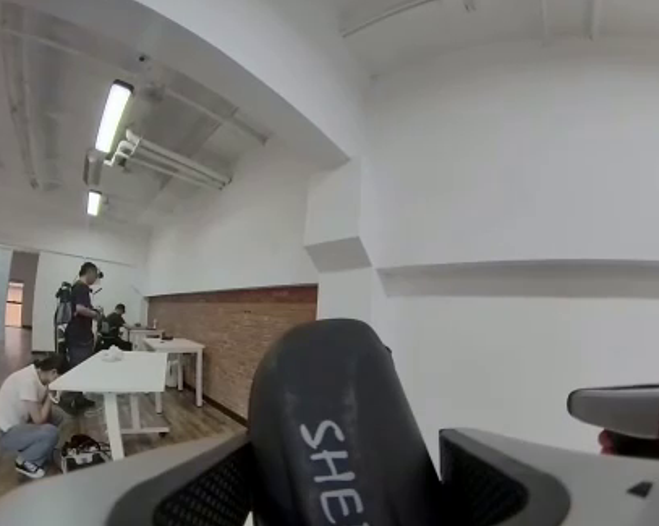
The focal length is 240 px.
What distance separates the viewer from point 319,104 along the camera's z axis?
1213mm

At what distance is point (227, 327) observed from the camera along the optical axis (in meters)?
2.381

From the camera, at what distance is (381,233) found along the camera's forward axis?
1.406m

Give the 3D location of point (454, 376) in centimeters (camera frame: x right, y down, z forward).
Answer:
(66.0, 56.8, 109.7)

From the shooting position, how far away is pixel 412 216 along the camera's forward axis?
1.312 m

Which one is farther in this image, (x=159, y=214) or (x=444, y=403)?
(x=159, y=214)

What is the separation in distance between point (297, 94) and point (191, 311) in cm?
292.2

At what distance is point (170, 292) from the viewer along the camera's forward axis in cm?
337.7

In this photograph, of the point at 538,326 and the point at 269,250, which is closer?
the point at 538,326

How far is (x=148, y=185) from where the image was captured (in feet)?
10.942

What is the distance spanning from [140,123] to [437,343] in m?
3.424

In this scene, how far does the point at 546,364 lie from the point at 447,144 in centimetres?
124.6

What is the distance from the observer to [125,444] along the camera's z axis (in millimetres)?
1211

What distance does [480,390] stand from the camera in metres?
0.996

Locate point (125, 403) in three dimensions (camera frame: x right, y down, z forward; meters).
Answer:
(-2.222, 1.394, 1.866)

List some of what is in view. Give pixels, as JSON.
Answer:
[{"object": "case", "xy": [347, 507]}]

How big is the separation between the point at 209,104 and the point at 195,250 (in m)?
1.855
